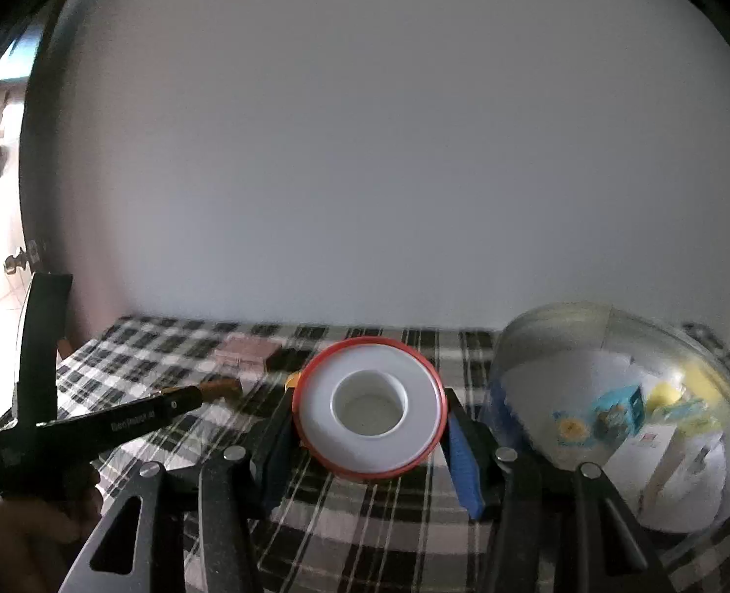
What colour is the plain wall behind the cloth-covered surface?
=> Grey
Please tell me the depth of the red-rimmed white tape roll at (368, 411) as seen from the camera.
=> About 4.1 inches.
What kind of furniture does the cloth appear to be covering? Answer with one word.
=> Table
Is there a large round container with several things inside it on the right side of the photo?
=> Yes, a large round container on the right has several things inside it.
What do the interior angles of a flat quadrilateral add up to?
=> The interior angles of a flat quadrilateral add up to 360 degrees.
